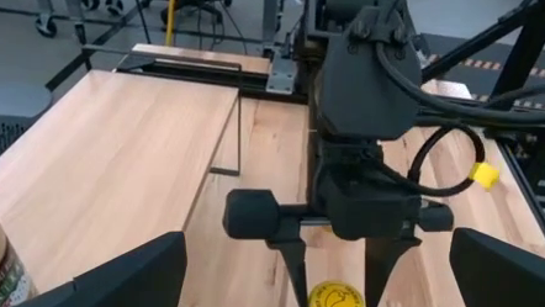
Point (395, 290) — depth? Answer: approx. 46.9 cm
quick check: point (259, 72) or point (266, 15) closer to cam? Answer: point (259, 72)
What depth does the camera see point (354, 112) at? Answer: approx. 23.3 cm
how far away is point (259, 72) from point (345, 115) Answer: approx. 67.2 cm
From where the camera stands, is point (476, 228) or point (222, 22) closer? Answer: point (476, 228)
